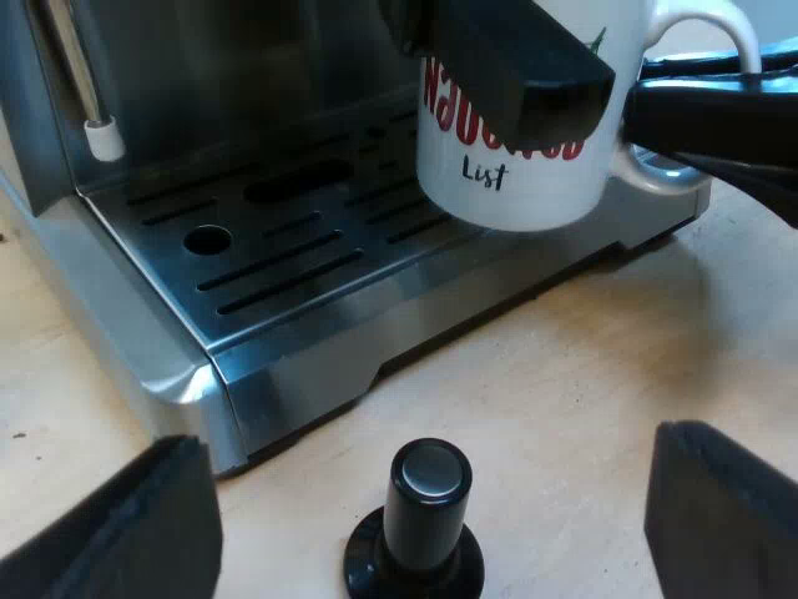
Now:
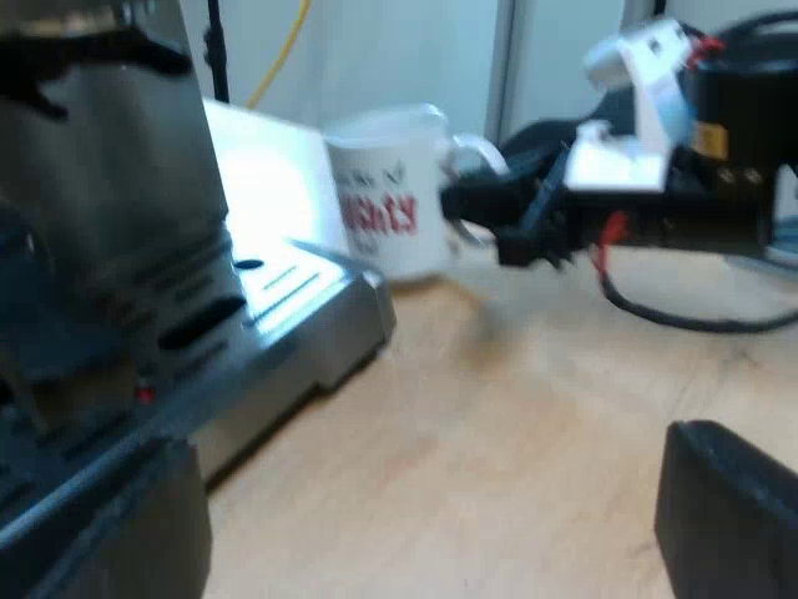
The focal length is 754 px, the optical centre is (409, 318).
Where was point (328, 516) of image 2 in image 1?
[603, 373]
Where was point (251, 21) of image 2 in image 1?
out of view
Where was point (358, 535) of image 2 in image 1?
[631, 400]
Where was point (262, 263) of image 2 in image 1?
hidden
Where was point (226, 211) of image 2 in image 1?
hidden
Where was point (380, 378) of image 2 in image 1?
[676, 260]
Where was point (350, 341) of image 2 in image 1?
[661, 210]
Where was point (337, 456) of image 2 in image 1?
[619, 320]
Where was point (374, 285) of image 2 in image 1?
hidden
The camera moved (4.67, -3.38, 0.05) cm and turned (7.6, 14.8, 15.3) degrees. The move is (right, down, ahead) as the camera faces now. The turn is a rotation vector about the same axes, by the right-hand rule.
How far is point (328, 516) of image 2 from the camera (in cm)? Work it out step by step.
Match in image 1: (603, 373)
Lens distortion: small
With the camera's turn undone = (603, 373) rotated by (-7.6, -14.8, -15.3) degrees = (428, 444)
Disparity in x = 428 - 328 = 100 px
Pixels from centre = 428 - 409 = 19 px
Depth = (focal length · move right - pixels from centre · move ahead) / disparity = (754 · 4.67 - 19 · 0.05) / 100 = (3521.18 - 0.95) / 100 = 3520.23 / 100 = 35.2 cm
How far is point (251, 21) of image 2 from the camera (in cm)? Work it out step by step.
Match in image 1: out of view, so can't triangulate
Depth ≈ 146.8 cm
